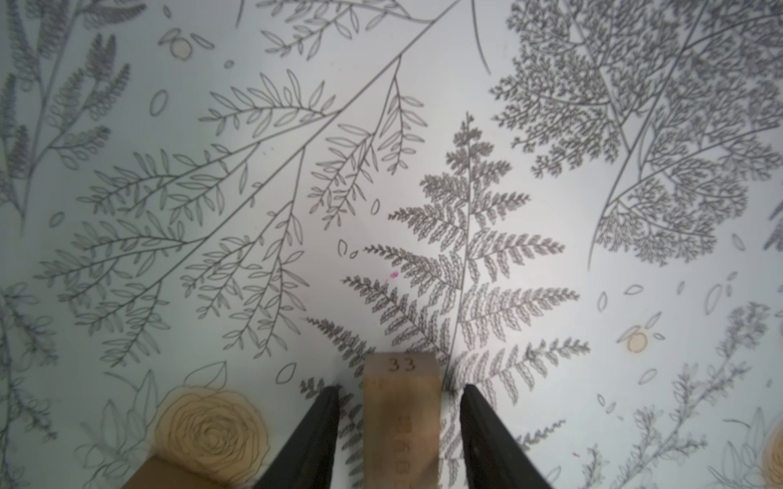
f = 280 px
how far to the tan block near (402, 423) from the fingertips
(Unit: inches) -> 0.4
